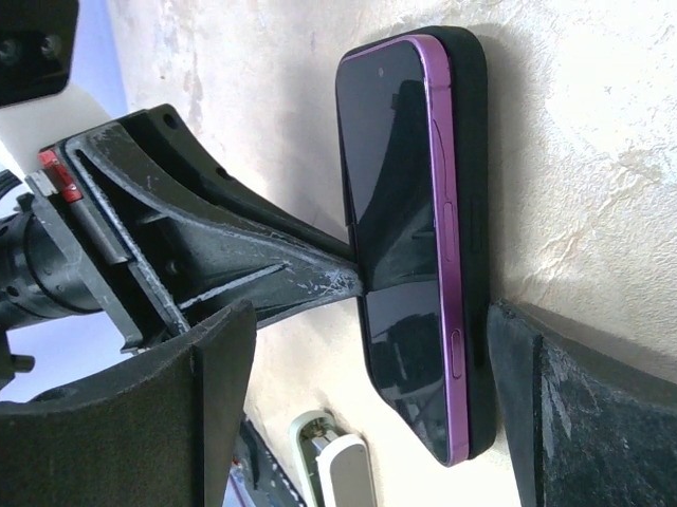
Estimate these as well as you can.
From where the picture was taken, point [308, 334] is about 29.7 centimeters away.
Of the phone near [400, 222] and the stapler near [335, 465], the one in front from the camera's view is the phone.
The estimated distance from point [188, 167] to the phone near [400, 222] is 10.4 centimeters.
